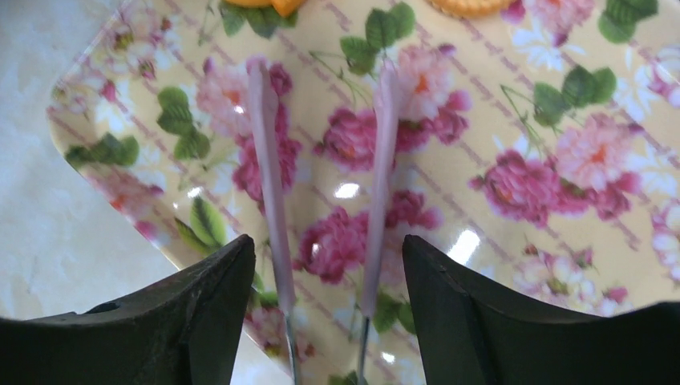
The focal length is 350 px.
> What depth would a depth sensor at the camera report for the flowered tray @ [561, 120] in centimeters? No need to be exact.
Depth: 15 cm.
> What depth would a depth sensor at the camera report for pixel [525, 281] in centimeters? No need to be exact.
Depth: 15 cm.
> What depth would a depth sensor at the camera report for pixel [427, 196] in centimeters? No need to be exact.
Depth: 15 cm.
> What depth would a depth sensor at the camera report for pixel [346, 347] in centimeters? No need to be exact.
Depth: 16 cm.
